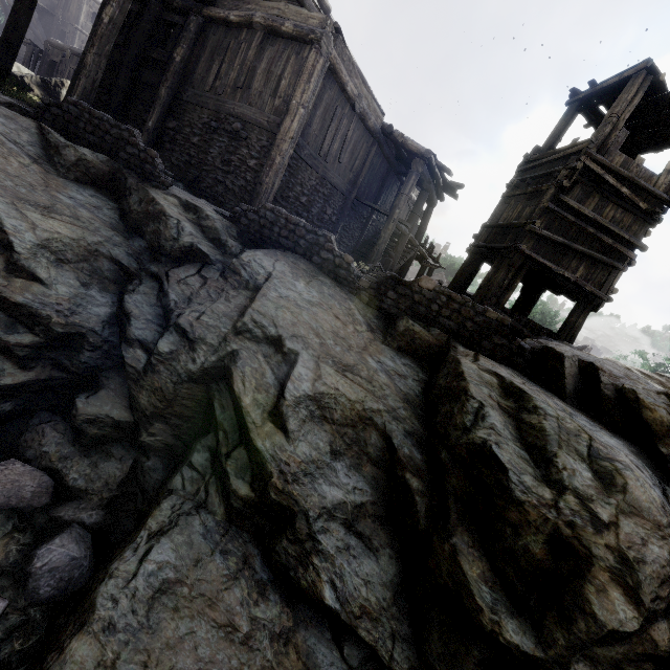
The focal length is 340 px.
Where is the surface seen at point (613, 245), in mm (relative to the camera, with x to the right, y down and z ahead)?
(8985, -2883, 10789)

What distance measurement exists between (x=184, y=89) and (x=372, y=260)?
8430 millimetres

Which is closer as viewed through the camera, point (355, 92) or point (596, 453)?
point (596, 453)

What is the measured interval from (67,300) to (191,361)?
2185 mm

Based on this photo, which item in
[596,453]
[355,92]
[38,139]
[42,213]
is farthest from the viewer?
[355,92]

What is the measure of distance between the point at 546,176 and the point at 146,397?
13.5 metres

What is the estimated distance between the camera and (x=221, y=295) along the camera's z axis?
243 inches

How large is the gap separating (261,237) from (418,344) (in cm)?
416

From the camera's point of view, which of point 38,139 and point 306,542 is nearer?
point 306,542

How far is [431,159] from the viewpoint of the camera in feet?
42.3

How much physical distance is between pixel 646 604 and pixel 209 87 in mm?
14002

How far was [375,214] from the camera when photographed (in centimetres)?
1678

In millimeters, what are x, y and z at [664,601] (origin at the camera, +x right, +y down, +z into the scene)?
(3087, 2498, 3141)

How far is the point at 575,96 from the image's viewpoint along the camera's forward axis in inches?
480

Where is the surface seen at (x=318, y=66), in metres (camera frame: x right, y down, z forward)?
(-0.44, -7.20, 8.98)

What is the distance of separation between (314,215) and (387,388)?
8.93 m

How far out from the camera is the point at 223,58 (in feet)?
33.2

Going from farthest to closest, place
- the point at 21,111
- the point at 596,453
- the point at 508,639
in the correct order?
the point at 21,111
the point at 596,453
the point at 508,639

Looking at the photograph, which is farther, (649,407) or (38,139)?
(38,139)

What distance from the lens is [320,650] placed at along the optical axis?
3719 millimetres

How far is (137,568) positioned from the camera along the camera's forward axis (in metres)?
3.63

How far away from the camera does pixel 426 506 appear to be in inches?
167

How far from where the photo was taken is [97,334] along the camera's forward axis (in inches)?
224
